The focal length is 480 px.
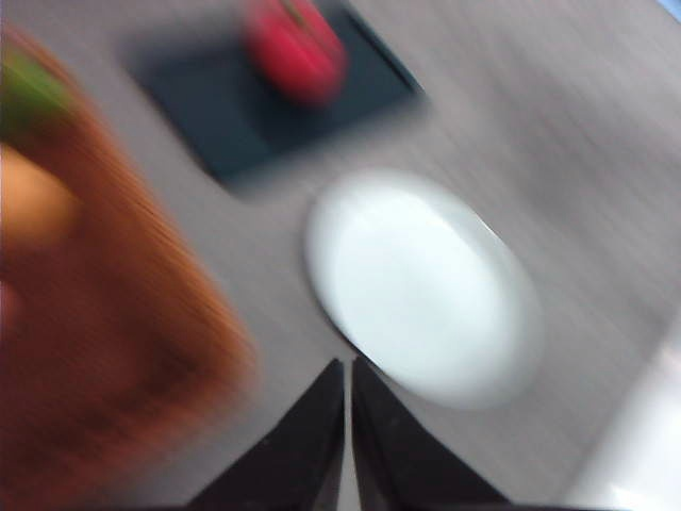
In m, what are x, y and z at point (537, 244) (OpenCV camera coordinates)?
(0.194, -0.012, 0.497)

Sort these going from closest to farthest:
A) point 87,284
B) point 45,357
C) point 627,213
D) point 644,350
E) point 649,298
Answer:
point 45,357 < point 87,284 < point 644,350 < point 649,298 < point 627,213

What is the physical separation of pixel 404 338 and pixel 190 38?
378 mm

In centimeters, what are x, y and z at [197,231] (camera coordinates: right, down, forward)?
(-12.6, -2.0, 40.3)

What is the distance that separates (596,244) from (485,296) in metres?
0.167

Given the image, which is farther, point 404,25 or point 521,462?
point 404,25

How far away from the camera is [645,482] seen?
39.3 centimetres

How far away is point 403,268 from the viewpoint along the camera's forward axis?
0.434 m

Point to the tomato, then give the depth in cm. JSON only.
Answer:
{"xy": [296, 48], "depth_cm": 46.6}

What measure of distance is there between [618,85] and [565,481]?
568mm

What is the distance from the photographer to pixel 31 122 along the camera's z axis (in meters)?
0.344

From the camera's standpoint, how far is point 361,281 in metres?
0.415

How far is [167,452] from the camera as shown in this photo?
31.8 cm

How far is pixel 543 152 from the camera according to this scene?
0.574 m

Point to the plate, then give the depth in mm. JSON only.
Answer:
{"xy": [427, 287], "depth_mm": 431}

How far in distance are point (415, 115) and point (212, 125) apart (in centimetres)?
22.6

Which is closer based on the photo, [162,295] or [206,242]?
[162,295]

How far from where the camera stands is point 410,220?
46.2cm

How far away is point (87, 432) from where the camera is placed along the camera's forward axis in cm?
30.2
